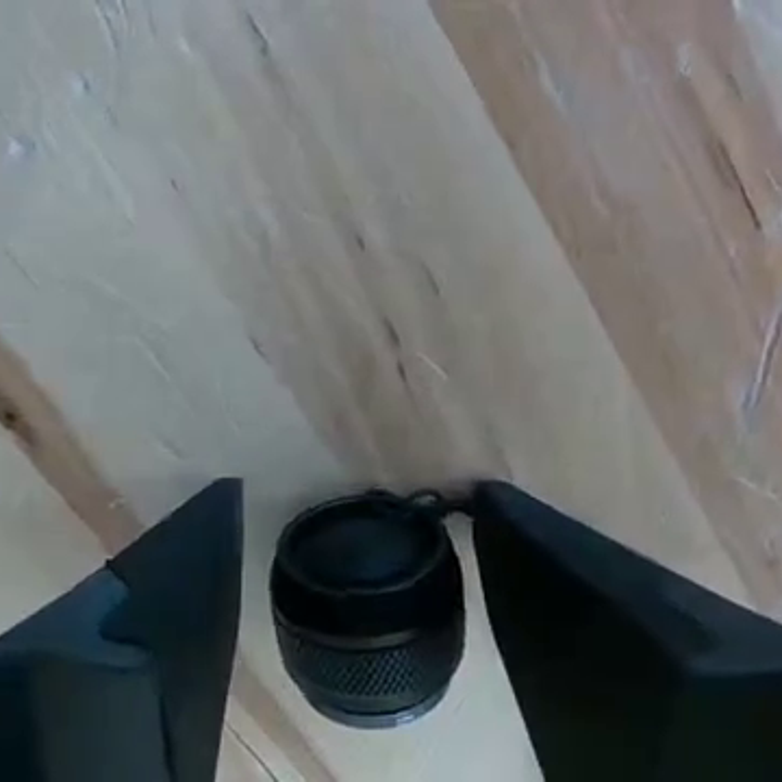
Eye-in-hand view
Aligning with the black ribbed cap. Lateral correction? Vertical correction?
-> 0.2 cm left / 1.2 cm down
